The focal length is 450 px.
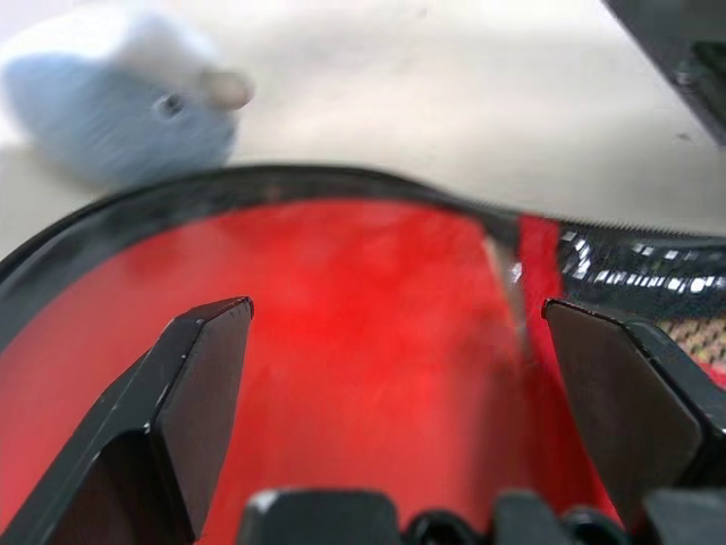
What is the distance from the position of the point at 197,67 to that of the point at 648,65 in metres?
0.263

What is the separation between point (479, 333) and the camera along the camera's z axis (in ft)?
0.433

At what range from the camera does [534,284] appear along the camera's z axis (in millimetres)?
138

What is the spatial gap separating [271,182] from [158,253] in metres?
0.046

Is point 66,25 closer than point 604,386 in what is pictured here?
No

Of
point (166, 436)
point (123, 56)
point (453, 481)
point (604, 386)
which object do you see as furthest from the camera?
point (123, 56)

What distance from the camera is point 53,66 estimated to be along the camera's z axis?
14.7cm

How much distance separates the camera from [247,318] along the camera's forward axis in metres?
0.099

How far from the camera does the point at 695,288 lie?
0.434ft

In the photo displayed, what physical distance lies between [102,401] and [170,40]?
14.3cm

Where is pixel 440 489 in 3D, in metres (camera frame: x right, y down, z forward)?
(0.018, 0.051, 0.106)

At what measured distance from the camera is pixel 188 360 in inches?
2.68

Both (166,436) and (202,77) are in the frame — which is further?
(202,77)

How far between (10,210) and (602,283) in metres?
0.229

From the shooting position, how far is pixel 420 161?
0.207 metres

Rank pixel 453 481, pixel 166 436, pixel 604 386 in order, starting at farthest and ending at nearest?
pixel 453 481
pixel 604 386
pixel 166 436

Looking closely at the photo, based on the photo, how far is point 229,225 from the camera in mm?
157

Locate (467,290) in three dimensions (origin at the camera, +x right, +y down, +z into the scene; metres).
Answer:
(0.033, 0.005, 0.142)

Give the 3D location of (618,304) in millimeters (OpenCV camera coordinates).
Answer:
(75, 9, 130)

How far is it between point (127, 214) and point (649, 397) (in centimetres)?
15.7

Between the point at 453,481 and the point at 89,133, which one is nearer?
the point at 453,481

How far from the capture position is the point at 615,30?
29.9cm

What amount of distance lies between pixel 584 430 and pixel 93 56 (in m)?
0.177
